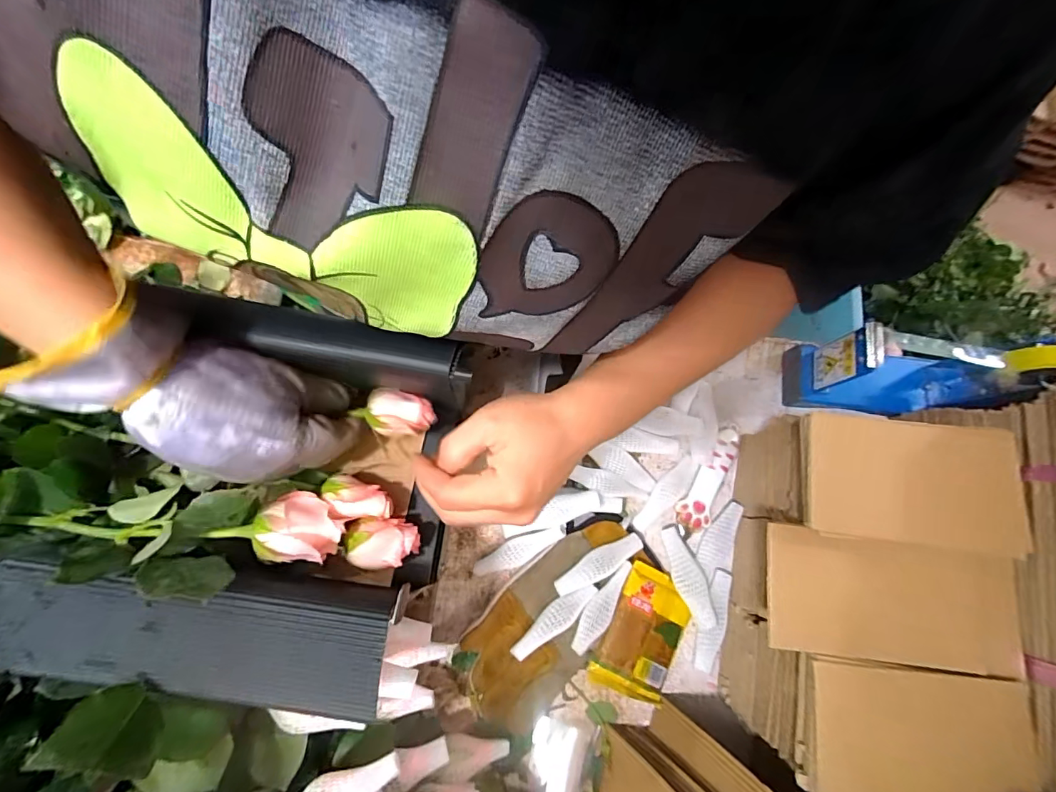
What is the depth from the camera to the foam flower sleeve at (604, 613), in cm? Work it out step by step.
Opposite edges: (628, 561), (580, 656)
Physical span across the line of sight ≈ 9.5 cm
Span in pixels = √((628 − 580)² + (656 − 561)²) = 106 px
Focal length ≈ 470 px
Distance = focal length × physical span / span in pixels = 470 × 9.5 / 106 = 42.1 cm
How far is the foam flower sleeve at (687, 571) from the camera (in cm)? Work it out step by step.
Opposite edges: (664, 527), (714, 626)
Physical span across the line of sight ≈ 10.2 cm
Span in pixels = √((714 − 664)² + (626 − 527)²) = 111 px
Distance = focal length × physical span / span in pixels = 470 × 10.2 / 111 = 43.2 cm
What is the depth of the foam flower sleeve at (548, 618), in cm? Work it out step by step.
Opposite edges: (517, 659), (591, 585)
Physical span across the line of sight ≈ 9.4 cm
Span in pixels = √((591 − 517)² + (659 − 585)²) = 105 px
Distance = focal length × physical span / span in pixels = 470 × 9.4 / 105 = 42.1 cm
